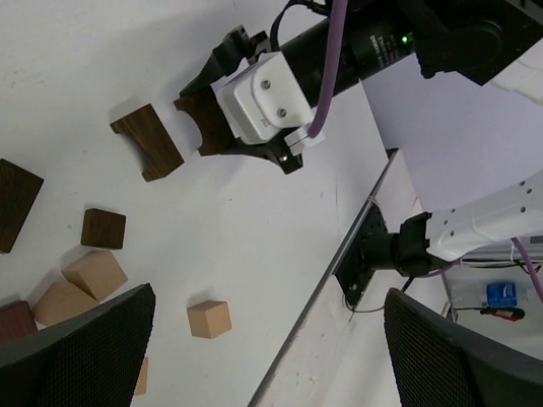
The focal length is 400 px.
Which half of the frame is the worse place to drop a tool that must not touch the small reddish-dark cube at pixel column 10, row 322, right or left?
left

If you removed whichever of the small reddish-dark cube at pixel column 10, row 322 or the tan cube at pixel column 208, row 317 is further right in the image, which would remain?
the small reddish-dark cube

